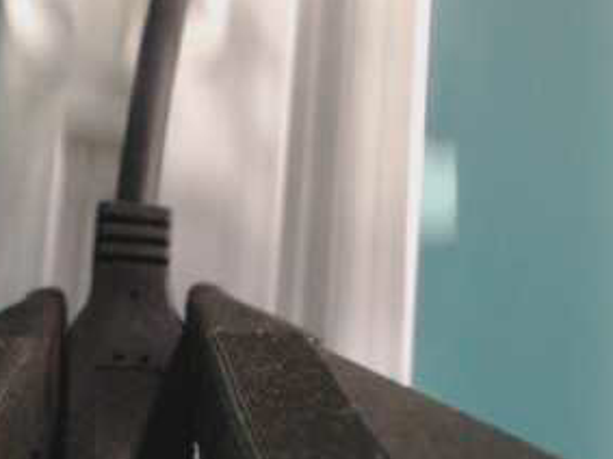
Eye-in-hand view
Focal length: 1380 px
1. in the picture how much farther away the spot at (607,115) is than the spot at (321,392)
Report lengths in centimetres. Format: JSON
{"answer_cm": 11.3}
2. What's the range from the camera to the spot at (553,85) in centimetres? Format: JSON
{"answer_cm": 22.1}
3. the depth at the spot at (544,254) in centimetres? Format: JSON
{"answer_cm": 21.4}
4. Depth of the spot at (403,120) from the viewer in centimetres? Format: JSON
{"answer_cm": 19.7}
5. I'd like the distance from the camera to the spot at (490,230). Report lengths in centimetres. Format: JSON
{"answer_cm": 21.4}
